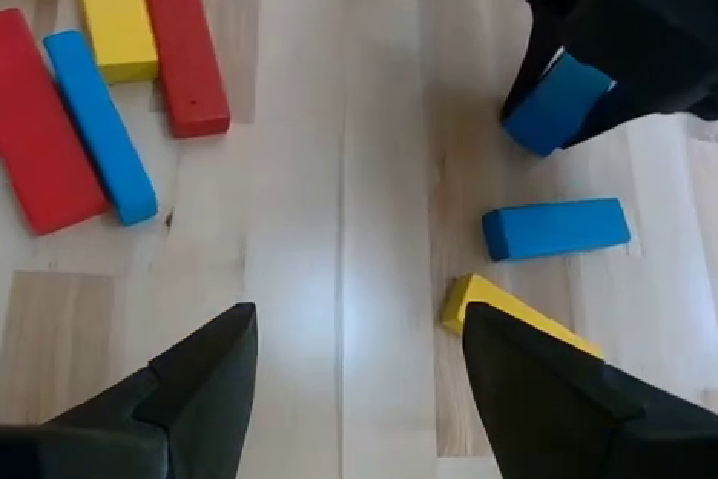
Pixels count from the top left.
1. From the camera's view, which of the two is not the leftmost: the blue block at pixel (82, 85) or the small solid red rectangular block at pixel (191, 77)?
the small solid red rectangular block
2. If the camera had to face away from the blue block at pixel (82, 85), which way would it rotate, right or left?
right
